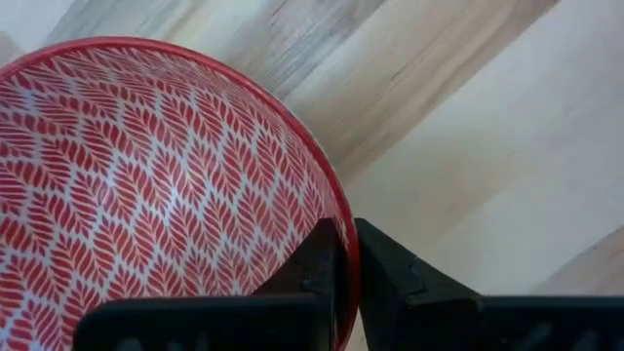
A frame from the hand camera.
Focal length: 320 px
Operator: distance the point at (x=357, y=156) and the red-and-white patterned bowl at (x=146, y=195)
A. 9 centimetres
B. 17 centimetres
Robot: A
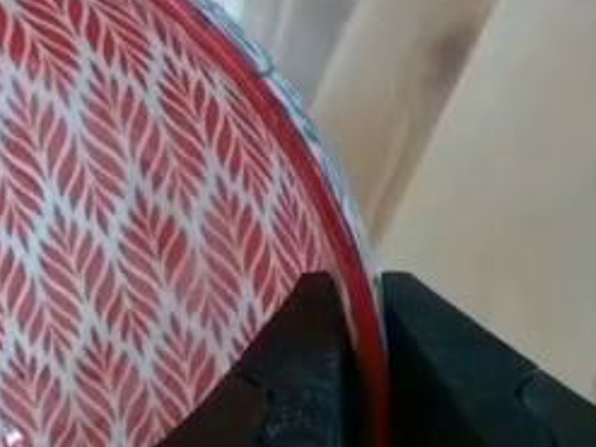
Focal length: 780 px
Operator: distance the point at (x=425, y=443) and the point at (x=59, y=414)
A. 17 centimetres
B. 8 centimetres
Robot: B
